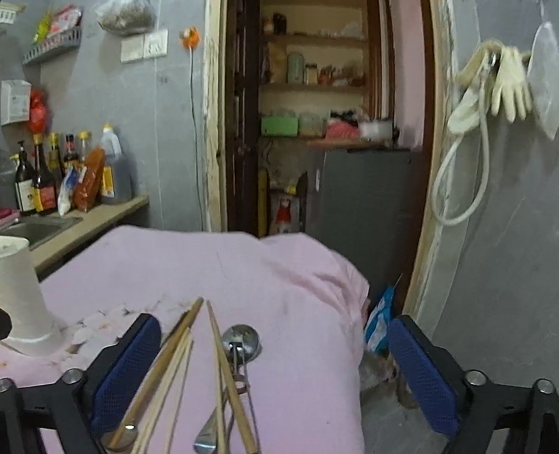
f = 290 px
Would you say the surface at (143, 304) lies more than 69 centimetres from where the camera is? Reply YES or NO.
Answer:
NO
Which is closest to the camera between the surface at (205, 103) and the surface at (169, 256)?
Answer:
surface at (169, 256)
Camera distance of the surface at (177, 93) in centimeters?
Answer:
76.0
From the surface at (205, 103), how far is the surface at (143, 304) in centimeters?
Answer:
64.0
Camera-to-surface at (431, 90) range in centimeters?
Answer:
76.5
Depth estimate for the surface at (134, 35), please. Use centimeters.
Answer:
68.0
